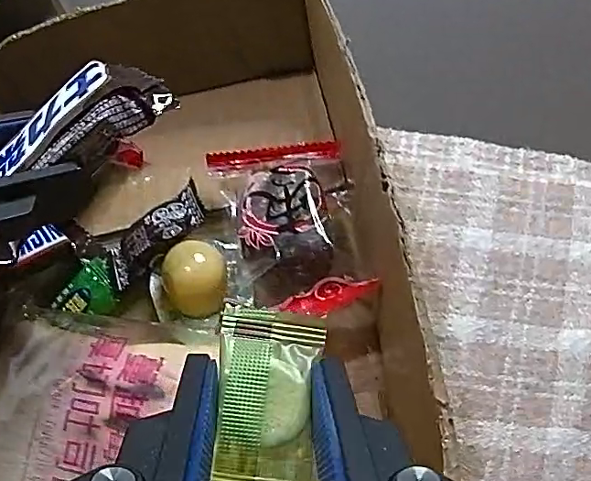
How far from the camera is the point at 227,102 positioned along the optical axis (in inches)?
10.56

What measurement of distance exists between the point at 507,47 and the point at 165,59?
0.495m

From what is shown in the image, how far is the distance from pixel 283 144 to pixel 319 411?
0.163m

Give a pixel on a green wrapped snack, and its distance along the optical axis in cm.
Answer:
[263, 413], 12.1 cm

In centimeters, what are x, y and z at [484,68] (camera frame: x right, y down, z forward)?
(23.7, -21.2, 65.2)

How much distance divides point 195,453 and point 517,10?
61.9 centimetres

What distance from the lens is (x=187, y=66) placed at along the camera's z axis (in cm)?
26.2

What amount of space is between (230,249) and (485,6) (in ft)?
1.676

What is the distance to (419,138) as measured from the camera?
0.246 metres

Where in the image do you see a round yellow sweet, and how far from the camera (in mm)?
(195, 276), 203 mm

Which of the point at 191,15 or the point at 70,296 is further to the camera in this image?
the point at 191,15

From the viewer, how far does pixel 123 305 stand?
8.66 inches

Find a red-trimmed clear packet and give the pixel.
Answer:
(289, 211)

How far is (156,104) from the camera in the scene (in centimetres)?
17.2

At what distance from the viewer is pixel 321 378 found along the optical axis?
0.370ft

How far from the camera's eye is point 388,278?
171 mm

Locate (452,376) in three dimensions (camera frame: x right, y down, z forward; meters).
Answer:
(0.056, 0.048, 0.193)

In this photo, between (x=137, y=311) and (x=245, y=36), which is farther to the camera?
(x=245, y=36)

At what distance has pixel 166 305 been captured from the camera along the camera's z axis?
21.0 cm

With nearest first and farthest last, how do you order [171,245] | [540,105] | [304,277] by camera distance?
1. [304,277]
2. [171,245]
3. [540,105]

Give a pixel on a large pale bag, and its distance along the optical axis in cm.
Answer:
(62, 413), 16.5 cm
